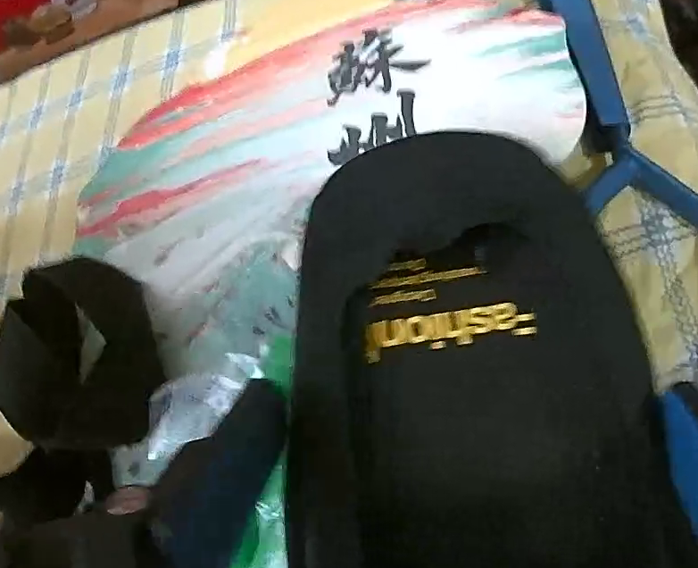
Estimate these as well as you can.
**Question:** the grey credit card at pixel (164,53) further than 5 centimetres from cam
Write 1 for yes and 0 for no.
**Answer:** not in this picture

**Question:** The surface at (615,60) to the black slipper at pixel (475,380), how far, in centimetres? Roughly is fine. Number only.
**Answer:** 14

